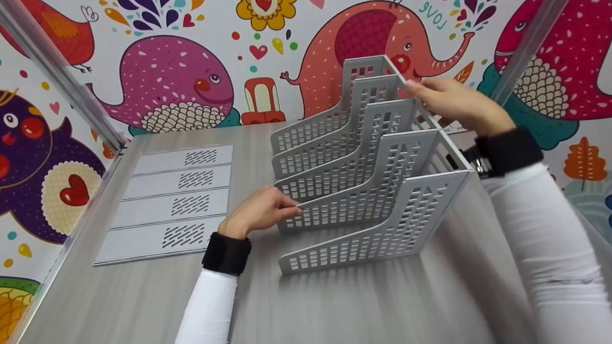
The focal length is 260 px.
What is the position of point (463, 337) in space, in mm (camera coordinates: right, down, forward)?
(255, 269, 423)

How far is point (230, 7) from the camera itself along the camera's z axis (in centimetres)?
57.2

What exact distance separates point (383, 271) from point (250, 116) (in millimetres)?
566

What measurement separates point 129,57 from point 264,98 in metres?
0.345

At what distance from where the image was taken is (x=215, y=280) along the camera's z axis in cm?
38.8

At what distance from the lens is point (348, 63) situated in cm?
53.4

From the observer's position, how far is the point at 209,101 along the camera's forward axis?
74.6cm

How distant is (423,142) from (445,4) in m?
0.433

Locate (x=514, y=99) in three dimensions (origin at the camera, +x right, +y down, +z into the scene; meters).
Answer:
(0.620, -0.217, 0.760)

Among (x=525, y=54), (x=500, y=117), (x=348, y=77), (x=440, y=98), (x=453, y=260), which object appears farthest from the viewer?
(x=525, y=54)

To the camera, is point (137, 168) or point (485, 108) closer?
point (485, 108)

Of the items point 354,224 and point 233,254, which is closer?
point 233,254

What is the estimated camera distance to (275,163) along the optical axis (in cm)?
62.0

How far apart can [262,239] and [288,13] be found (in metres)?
0.518

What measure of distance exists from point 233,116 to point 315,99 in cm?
26.0

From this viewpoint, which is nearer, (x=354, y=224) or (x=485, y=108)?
(x=485, y=108)

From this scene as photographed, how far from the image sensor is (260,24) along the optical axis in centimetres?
60.1

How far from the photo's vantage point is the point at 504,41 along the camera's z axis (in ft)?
2.230

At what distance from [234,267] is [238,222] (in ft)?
0.229

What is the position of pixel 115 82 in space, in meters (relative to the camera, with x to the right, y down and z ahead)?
(-0.506, -0.238, 0.673)

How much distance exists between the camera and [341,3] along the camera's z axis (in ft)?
1.904

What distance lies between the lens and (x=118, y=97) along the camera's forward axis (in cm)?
70.8

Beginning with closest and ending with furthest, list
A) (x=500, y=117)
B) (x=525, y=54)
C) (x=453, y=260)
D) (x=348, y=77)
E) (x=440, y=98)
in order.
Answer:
1. (x=500, y=117)
2. (x=440, y=98)
3. (x=453, y=260)
4. (x=348, y=77)
5. (x=525, y=54)
